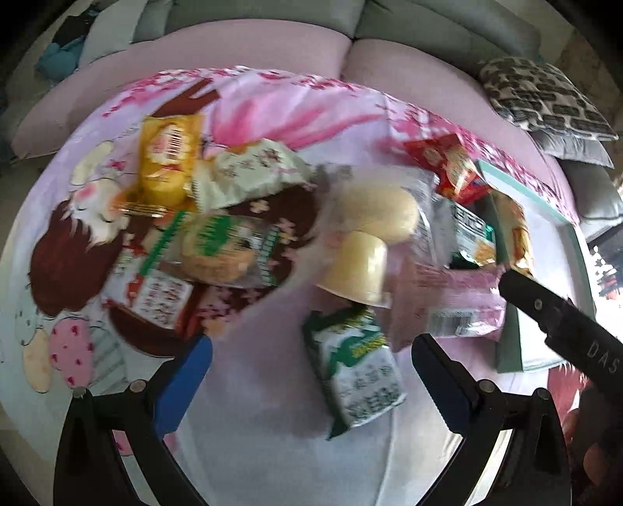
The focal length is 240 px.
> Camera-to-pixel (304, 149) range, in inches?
7.8 inches
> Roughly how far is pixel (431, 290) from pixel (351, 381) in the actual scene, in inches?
2.8 inches
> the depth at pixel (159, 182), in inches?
5.2 inches
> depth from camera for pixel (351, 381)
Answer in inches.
4.6 inches
